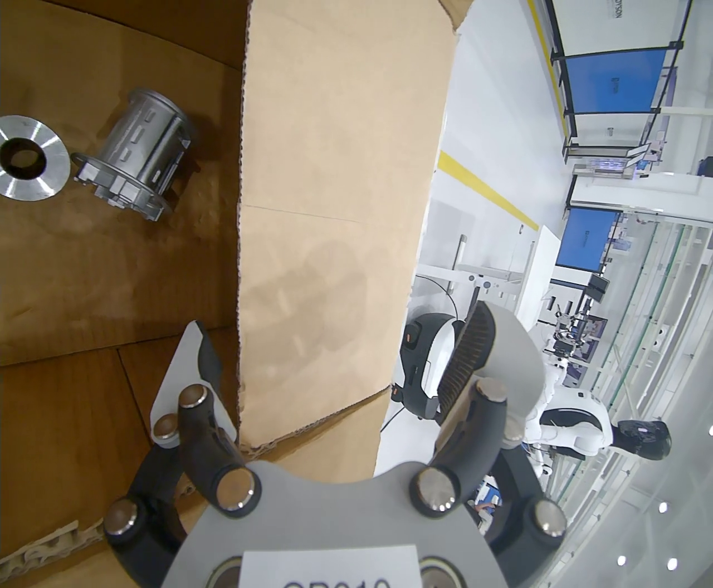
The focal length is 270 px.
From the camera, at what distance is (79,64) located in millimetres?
146

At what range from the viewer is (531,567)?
0.06 meters

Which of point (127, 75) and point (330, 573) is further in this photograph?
point (127, 75)

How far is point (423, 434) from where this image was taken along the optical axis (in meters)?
2.26

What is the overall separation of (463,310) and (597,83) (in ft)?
10.73

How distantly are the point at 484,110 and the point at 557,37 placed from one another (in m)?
1.67

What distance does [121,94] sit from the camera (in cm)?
16.7

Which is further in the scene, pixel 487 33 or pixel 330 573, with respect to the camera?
pixel 487 33

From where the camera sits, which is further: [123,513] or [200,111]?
[200,111]

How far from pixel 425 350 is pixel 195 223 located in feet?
4.81

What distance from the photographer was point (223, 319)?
0.27m

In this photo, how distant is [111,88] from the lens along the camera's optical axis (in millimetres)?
162

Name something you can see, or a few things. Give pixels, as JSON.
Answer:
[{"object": "shiny metal disc", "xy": [25, 159]}]

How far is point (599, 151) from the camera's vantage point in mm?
4287

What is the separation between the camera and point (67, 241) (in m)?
0.17

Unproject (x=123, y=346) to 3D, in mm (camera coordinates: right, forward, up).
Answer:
(-184, 218, -38)

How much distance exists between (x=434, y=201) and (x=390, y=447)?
1.65 m

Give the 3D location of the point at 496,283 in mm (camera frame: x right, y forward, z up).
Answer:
(689, 1224, 68)
